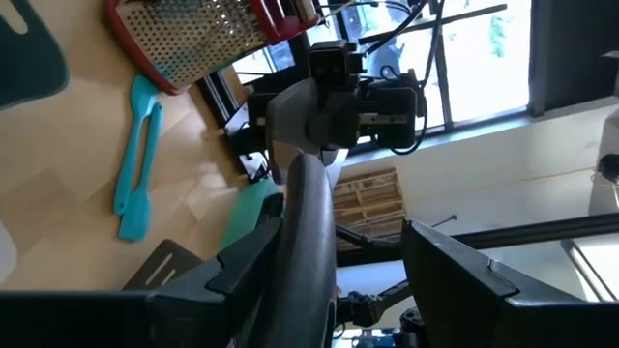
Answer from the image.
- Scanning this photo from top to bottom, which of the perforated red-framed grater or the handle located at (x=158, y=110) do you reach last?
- The handle.
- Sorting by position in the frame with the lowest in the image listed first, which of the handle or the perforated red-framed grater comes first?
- The handle.
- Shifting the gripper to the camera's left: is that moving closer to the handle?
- Yes.
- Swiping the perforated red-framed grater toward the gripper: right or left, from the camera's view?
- Right.
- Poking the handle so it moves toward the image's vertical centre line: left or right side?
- Left.
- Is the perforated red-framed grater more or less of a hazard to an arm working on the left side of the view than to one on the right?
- More.
